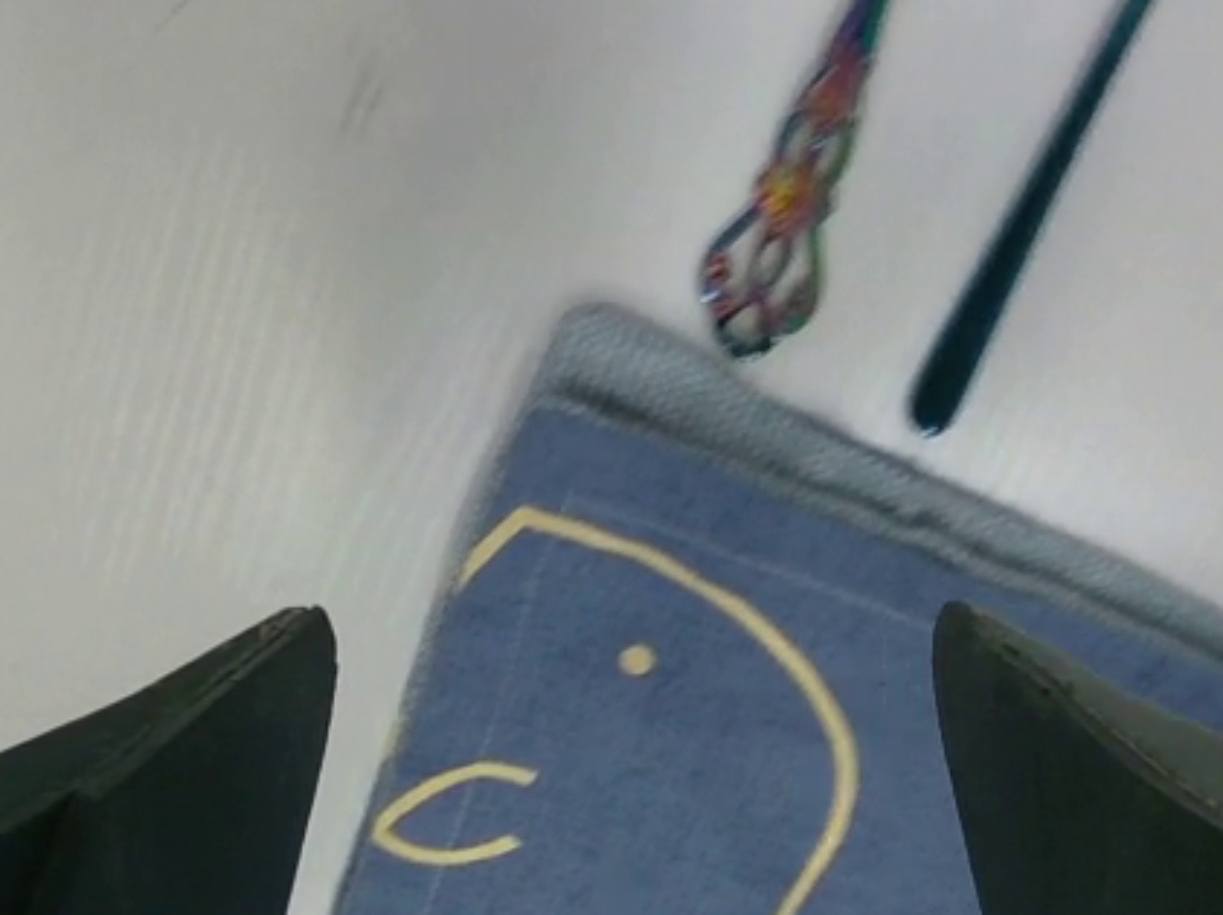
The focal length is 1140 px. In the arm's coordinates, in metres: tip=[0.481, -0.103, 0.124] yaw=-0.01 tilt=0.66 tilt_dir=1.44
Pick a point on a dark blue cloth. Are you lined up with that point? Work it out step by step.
Dark blue cloth: at (628, 646)
Spot straight below the gripper: (593, 485)
Error right in the picture: about 0.007 m
Error up in the picture: about -0.039 m
Picture right, in the arm's axes = (cos(yaw), sin(yaw)) = (cos(-0.01), sin(-0.01)) = (1.000, -0.010)
Picture up, in the arm's axes = (-sin(yaw), cos(yaw)) = (0.010, 1.000)
Move = error right * picture right + error up * picture up = 0.007 * (1.000, -0.010) + (-0.039) * (0.010, 1.000) = (0.007, -0.039) m
Target = tip + move = (0.481, -0.103) + (0.007, -0.039) = (0.488, -0.142) m
Length of the move = sqrt(0.007^2 + (-0.039)^2) = 0.040 m
Lined up (within 0.02 m)? 0.040 >= 0.02, so no
